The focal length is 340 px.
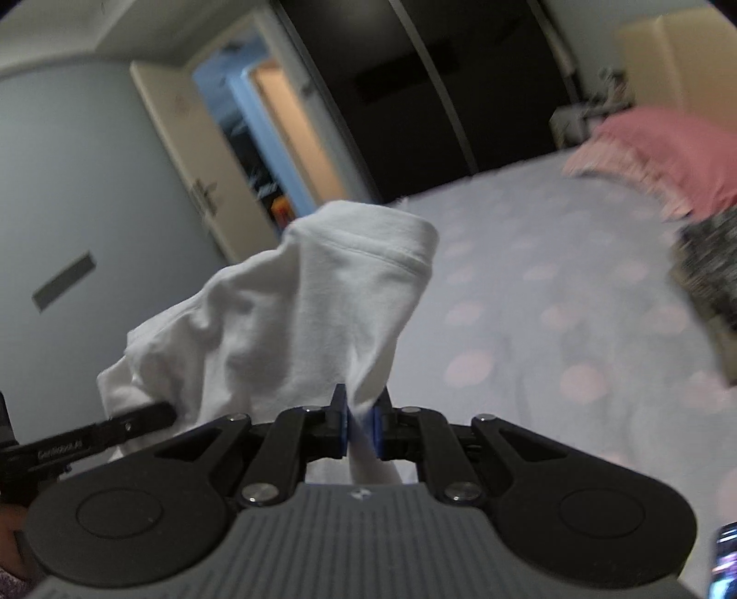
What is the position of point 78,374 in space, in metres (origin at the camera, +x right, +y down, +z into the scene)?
(-1.416, 0.343, 1.223)

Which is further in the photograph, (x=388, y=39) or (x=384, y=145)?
(x=384, y=145)

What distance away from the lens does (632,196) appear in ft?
2.139

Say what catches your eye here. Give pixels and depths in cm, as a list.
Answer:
- bed (529, 322): 48.3 cm

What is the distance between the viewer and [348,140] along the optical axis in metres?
2.348

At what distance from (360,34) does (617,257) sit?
7.437 feet

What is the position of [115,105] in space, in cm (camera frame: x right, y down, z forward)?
(-167.9, -134.8, 154.5)

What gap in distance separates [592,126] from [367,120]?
5.179ft

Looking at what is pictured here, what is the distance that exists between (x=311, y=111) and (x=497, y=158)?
141.6 cm

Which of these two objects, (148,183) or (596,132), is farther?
(148,183)

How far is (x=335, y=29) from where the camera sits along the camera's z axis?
1.809 meters

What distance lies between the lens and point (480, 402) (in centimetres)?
40.3

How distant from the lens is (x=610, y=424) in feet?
0.925

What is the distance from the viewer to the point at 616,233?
1.838 ft

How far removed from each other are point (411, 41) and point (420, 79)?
0.297 meters

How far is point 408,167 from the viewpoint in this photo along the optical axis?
2.392 m

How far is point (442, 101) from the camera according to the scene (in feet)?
6.682

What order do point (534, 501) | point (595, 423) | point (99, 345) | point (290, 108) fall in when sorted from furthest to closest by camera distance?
point (290, 108), point (99, 345), point (595, 423), point (534, 501)
